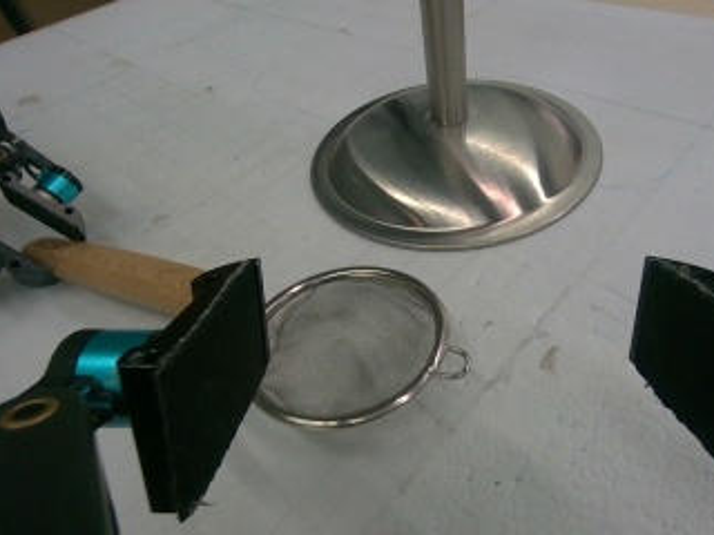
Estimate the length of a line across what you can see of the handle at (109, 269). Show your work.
Physical span ≈ 1.8 cm
Edge pixels: (104, 293), (115, 249)
Span in the image = sqrt((115 - 104)^2 + (293 - 249)^2) = 45 px
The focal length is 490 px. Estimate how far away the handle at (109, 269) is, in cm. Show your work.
Depth = focal length * physical span / span in the image = 490 * 1.8 / 45 = 19.6 cm
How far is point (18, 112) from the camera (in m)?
0.365
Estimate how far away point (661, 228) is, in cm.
19.4
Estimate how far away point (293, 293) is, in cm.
18.9
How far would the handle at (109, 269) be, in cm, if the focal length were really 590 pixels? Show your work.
Depth = focal length * physical span / span in the image = 590 * 1.8 / 45 = 23.6 cm
